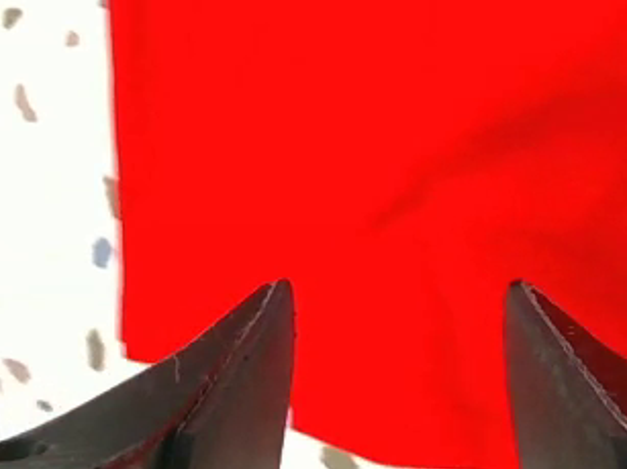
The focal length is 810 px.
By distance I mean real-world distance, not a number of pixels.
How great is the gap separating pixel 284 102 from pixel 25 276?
17.5 cm

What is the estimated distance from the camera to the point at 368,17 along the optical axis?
0.24 meters

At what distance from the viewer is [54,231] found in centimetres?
35.7

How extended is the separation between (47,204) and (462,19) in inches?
8.28

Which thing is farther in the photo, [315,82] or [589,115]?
[315,82]

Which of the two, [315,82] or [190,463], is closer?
[190,463]

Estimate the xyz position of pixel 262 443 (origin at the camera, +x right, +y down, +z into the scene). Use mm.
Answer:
(-7, 30, 119)

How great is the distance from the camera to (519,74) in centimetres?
21.3

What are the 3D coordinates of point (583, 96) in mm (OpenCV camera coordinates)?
(71, -36, 204)

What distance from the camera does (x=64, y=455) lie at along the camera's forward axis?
0.07 m

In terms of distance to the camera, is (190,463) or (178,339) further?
(178,339)

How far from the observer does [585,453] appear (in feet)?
0.27

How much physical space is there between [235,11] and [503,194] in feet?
0.36

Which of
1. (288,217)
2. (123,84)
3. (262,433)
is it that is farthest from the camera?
(123,84)

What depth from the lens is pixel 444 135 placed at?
23.0cm

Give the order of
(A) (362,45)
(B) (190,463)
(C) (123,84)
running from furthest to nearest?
1. (C) (123,84)
2. (A) (362,45)
3. (B) (190,463)

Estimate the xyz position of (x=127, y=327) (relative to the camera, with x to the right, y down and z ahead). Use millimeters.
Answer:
(-74, 37, 336)

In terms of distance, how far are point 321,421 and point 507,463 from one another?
70 mm

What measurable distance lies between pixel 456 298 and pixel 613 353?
13.6 centimetres

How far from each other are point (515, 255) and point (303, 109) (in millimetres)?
83

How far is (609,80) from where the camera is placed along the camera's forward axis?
19.9 cm

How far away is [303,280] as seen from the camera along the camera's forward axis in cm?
27.5

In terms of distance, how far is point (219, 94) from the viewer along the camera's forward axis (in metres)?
0.28
